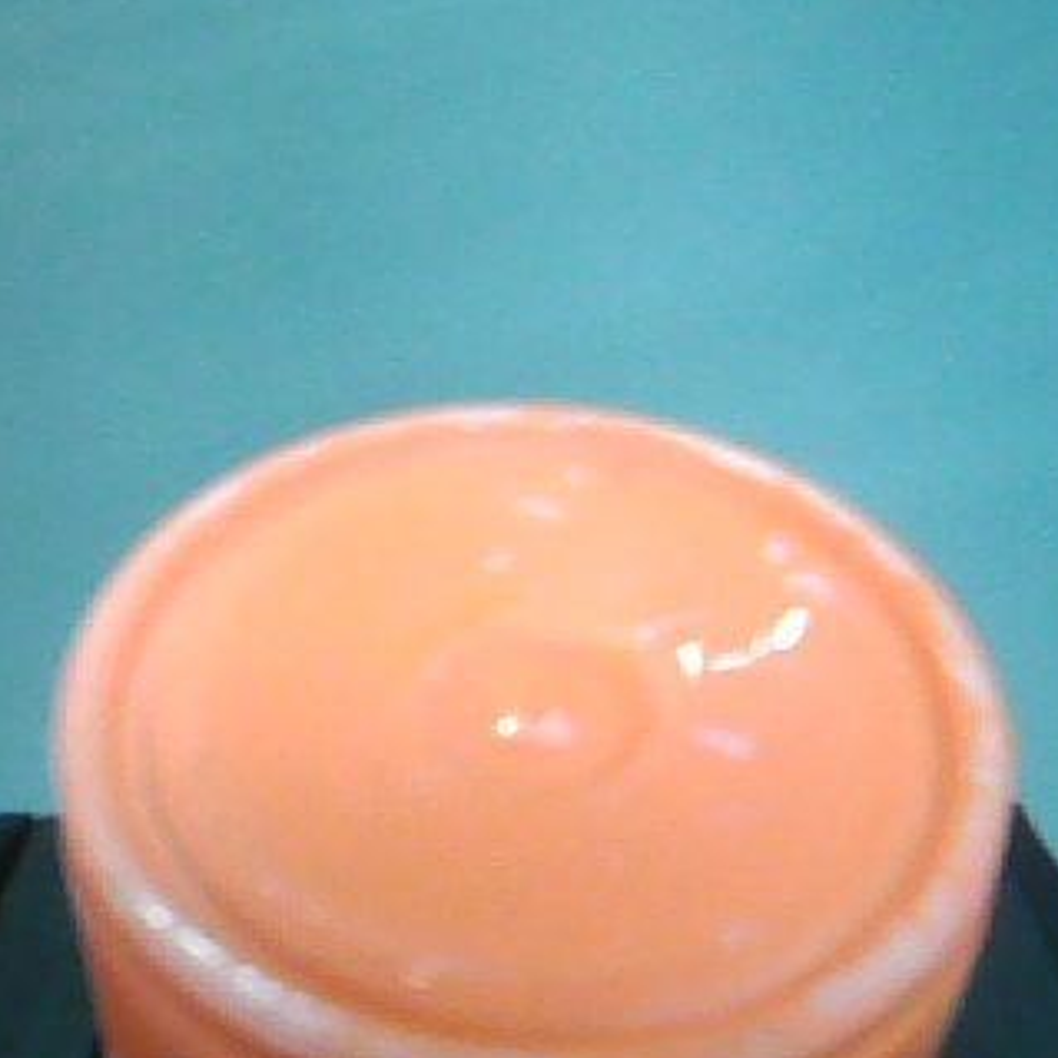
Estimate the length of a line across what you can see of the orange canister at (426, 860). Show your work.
Physical size ≈ 5.4 cm
Edges: (67, 860), (999, 860)
Size in the image = 999 − 67 = 932 px
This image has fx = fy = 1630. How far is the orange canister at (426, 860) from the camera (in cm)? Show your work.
Distance = focal length × physical size ÷ size in the image = 1630 × 5.4 ÷ 932 = 9.4 cm
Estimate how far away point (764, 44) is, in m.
1.880
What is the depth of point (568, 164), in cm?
176.6
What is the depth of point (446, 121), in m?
1.834
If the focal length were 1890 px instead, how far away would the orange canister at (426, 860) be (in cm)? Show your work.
Distance = focal length × physical size ÷ size in the image = 1890 × 5.4 ÷ 932 = 11.0 cm
